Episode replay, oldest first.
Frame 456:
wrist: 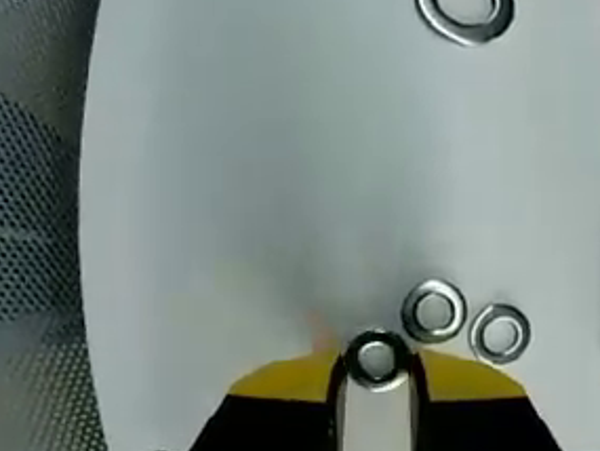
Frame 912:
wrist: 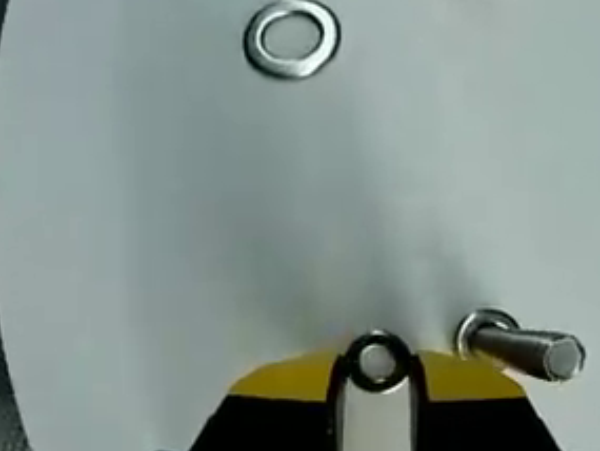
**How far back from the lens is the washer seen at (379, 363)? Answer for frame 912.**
5.1 in from the camera.

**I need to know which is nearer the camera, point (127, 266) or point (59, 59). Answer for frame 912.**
Point (127, 266) is the nearer one.

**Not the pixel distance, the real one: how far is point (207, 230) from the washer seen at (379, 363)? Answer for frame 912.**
Looks like 2.7 in.

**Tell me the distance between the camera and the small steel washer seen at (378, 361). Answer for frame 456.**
It's 5.2 in away.

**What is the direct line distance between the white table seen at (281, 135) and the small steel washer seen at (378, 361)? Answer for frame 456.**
Close to 3.0 in.

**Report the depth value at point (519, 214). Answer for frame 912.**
About 5.3 in from the camera.

